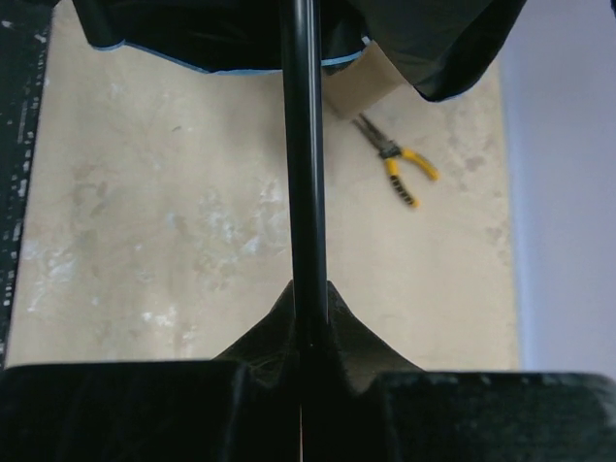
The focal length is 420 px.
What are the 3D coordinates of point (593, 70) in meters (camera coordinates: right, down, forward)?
(0.457, -0.257, 0.660)

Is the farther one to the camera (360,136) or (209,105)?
(360,136)

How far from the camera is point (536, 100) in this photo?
744 millimetres

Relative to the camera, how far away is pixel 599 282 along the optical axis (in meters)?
0.617

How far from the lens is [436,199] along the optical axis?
665mm

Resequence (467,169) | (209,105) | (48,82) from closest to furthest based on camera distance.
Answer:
1. (48,82)
2. (209,105)
3. (467,169)

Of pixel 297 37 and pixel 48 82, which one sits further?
pixel 48 82

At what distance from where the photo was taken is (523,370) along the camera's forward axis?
0.684m

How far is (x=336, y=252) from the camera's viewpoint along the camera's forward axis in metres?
0.575

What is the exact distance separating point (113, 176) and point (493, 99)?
25.73 inches

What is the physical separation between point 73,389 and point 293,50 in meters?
0.082

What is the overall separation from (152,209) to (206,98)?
0.158 m

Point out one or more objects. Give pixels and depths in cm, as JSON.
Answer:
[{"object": "thin black shaft", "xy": [302, 144], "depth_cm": 9.8}]

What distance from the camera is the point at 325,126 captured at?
0.601 meters

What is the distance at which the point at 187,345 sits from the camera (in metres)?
0.477

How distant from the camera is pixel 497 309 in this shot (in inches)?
26.87

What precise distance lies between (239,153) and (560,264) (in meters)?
0.540

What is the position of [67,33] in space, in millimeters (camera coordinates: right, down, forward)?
(-272, -223, 480)
